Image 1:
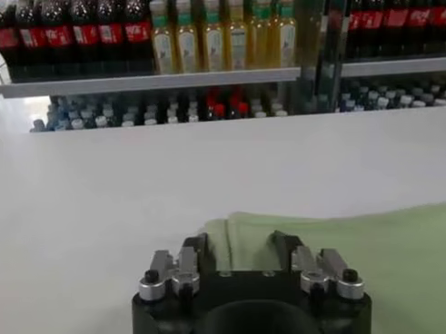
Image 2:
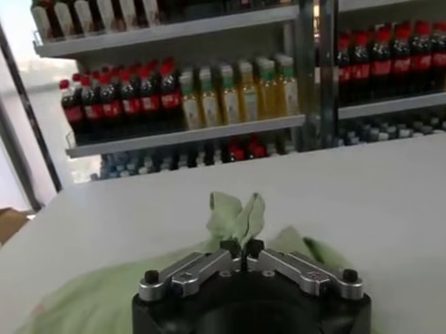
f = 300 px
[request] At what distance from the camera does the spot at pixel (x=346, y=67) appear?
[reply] 104.0 centimetres
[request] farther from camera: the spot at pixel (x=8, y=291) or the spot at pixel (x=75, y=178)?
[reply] the spot at pixel (x=75, y=178)
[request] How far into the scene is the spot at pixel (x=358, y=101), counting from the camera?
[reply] 108.9 centimetres
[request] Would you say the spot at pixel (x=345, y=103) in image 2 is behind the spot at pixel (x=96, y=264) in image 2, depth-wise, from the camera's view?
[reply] yes
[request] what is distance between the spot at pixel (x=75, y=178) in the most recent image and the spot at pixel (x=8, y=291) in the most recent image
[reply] 147.8 centimetres
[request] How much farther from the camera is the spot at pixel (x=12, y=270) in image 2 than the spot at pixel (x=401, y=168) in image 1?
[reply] 6.3 centimetres
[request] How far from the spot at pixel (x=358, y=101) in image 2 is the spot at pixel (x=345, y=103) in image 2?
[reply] 4.8 centimetres
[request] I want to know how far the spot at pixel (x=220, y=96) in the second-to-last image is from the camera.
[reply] 105.0 centimetres
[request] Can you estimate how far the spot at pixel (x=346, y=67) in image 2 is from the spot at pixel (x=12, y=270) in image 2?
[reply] 107.3 centimetres
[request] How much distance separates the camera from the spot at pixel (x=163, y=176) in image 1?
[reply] 30.8 centimetres
